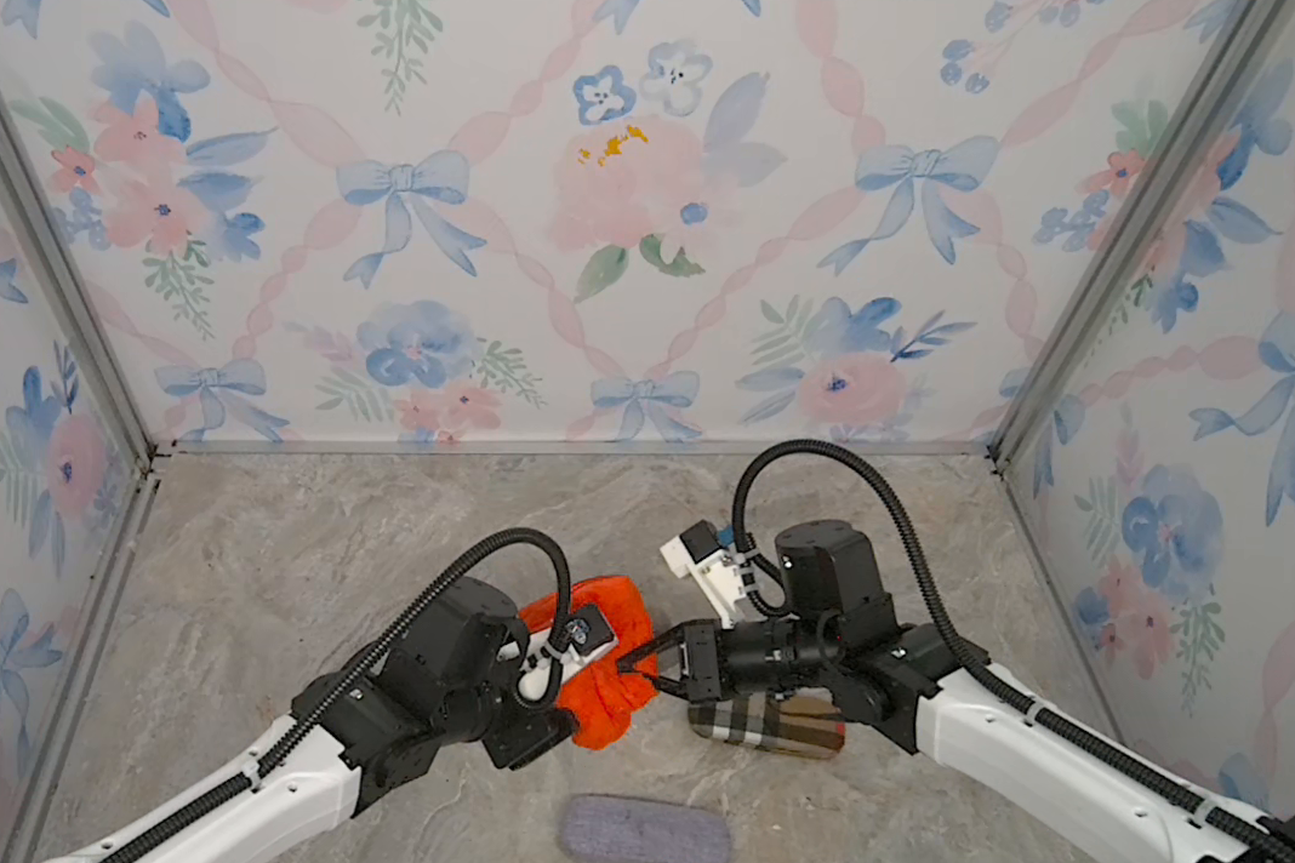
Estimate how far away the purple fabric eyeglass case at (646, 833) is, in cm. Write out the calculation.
Real size ≈ 17.1 cm
Edges: (557, 824), (735, 842)
Size in the image = sqrt((735 - 557)^2 + (842 - 824)^2) = 179 px
Focal length ≈ 910 px
Distance from the camera = focal length * real size / size in the image = 910 * 17.1 / 179 = 86.9 cm
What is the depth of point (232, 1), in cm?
84.7
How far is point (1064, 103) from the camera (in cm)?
91.6
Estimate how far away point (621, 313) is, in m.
1.11
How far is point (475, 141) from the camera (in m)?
0.95
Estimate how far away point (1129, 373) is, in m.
1.03
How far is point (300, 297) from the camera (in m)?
1.09
